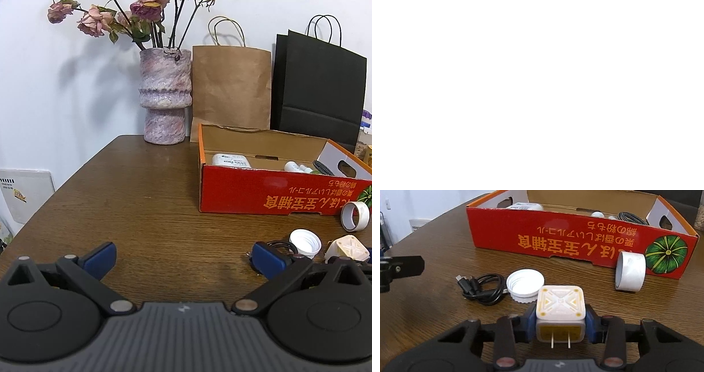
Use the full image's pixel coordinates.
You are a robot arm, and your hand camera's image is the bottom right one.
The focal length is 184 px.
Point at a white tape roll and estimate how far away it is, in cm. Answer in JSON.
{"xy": [630, 271], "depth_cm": 18.2}
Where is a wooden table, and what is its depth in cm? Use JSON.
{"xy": [671, 321], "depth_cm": 16.9}
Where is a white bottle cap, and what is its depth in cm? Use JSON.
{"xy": [525, 284], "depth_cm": 19.3}
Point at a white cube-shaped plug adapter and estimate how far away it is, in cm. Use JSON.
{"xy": [560, 305], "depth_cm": 13.0}
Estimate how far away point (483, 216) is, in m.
0.24
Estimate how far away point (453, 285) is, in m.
0.21
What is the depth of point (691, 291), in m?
0.21
